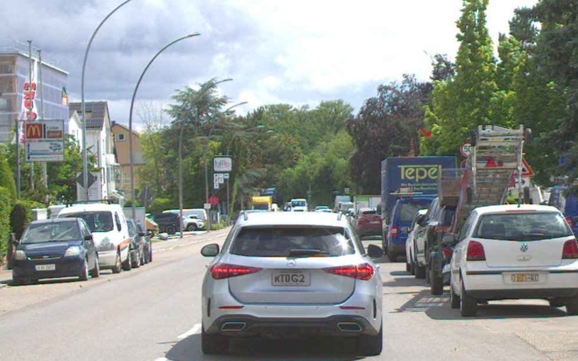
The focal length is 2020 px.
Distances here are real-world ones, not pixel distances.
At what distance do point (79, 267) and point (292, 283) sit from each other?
1032 inches

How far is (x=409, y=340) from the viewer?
23.1 metres

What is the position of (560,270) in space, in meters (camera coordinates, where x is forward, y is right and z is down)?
(26.40, 3.55, 1.16)

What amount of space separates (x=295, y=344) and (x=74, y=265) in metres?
25.4

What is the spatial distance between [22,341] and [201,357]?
12.0ft

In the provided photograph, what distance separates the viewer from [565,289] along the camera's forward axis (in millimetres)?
26375

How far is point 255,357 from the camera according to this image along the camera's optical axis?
68.6 ft

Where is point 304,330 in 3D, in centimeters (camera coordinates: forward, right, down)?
(1892, 14, 140)

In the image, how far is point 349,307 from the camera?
62.3 ft

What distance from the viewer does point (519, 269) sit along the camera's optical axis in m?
26.4

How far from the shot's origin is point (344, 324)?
1892 cm

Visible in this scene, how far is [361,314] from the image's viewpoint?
62.7 feet

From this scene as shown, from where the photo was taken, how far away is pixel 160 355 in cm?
2091

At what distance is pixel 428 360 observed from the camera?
20425 mm

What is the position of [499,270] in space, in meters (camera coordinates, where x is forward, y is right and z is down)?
(26.49, 2.76, 1.18)

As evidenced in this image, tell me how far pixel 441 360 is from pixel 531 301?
23.0ft
